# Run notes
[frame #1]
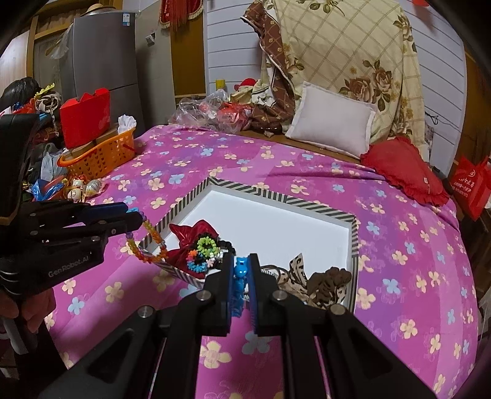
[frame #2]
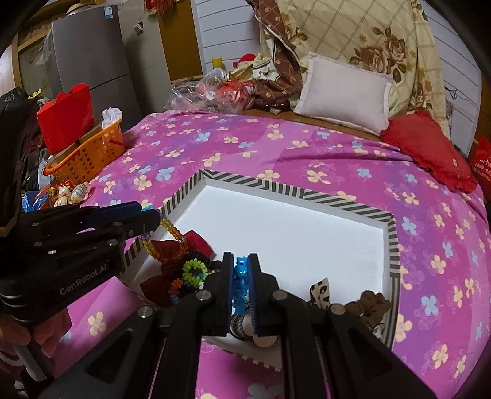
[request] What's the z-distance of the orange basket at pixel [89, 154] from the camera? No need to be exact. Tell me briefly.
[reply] Roughly 428 mm.
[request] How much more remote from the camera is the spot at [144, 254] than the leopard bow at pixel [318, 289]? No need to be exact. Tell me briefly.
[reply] 67 mm.
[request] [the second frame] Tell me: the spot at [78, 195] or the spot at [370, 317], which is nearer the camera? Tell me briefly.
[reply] The spot at [370, 317] is nearer the lens.
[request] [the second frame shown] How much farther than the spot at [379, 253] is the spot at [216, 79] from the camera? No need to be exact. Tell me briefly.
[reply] About 586 mm.
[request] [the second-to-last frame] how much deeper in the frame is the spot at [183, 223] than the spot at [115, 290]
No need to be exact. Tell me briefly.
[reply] Something like 116 mm.
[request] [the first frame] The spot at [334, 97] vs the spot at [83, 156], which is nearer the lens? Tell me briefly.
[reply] The spot at [83, 156], I think.
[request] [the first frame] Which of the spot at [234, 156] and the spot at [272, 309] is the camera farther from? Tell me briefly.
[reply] That's the spot at [234, 156].
